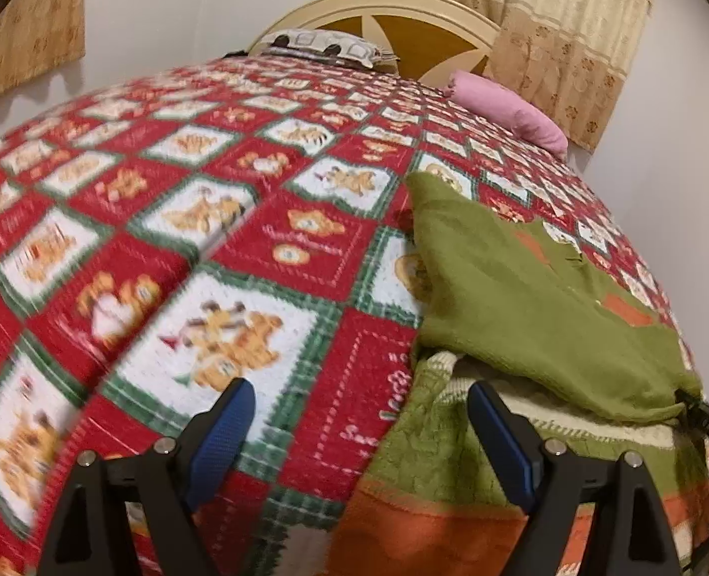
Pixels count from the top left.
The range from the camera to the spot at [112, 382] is 9.7 centimeters.
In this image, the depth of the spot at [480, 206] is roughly 20.0 centimeters.
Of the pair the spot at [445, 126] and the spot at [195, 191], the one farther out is the spot at [445, 126].
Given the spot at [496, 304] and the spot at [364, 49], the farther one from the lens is the spot at [364, 49].
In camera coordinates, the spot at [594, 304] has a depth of 22.5 centimeters.
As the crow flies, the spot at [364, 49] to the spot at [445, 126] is 80.0 centimeters.
